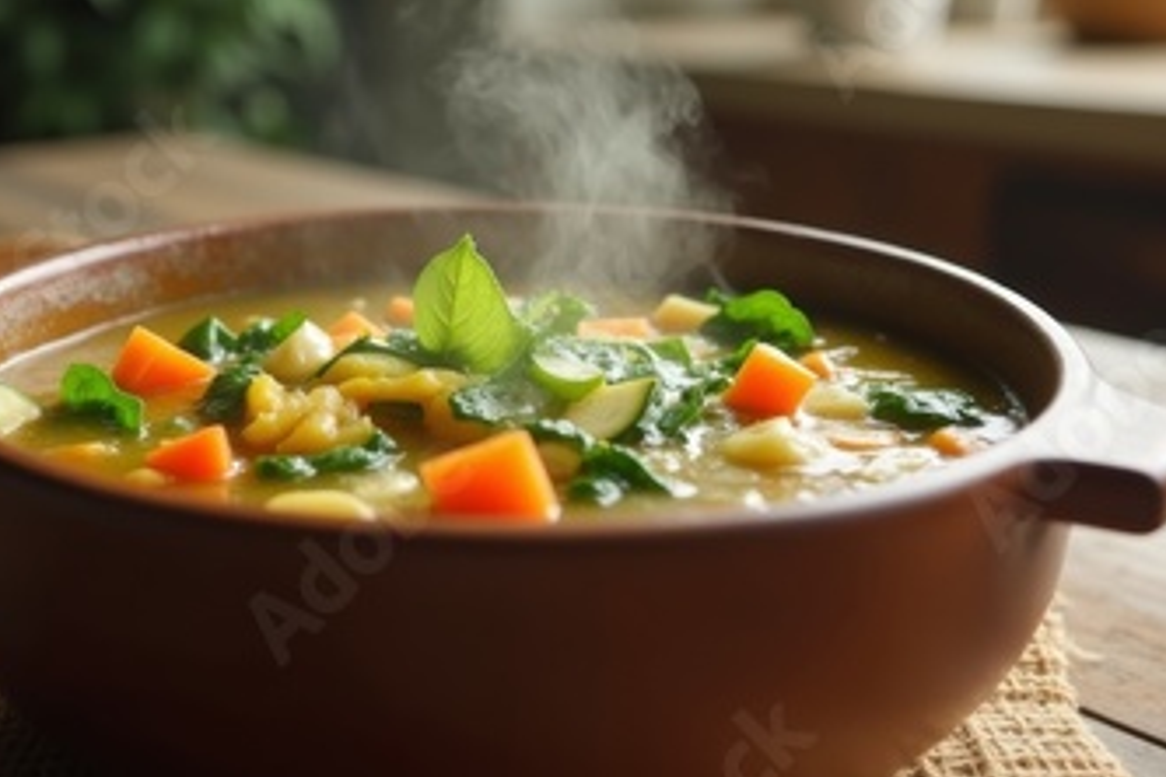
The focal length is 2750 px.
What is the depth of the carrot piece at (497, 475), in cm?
61.8
